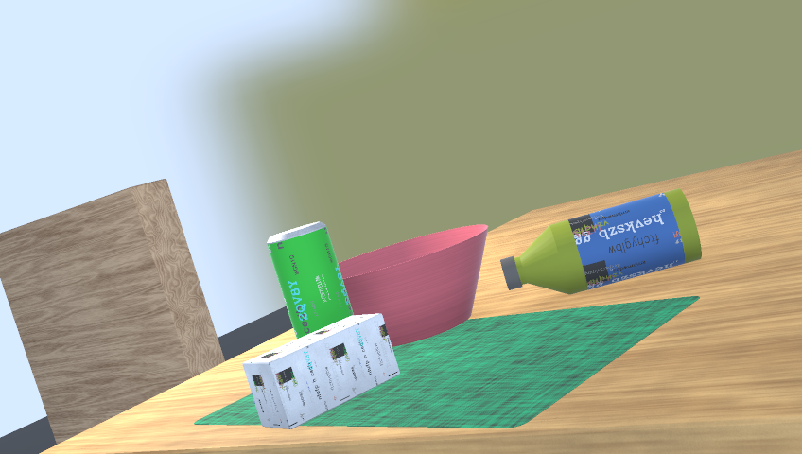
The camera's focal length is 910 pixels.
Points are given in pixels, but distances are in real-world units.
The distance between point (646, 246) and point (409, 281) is 211 millimeters.
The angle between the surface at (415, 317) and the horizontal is 63 degrees.
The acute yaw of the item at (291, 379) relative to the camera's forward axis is 52 degrees.
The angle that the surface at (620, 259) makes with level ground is 74 degrees.
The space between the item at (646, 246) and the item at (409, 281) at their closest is 19 millimeters.
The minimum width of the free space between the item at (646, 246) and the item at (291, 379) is 153 millimeters.
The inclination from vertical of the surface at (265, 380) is 0 degrees.
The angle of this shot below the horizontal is 5 degrees.
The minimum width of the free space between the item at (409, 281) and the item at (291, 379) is 50 millimeters.
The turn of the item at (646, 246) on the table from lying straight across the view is 6 degrees.
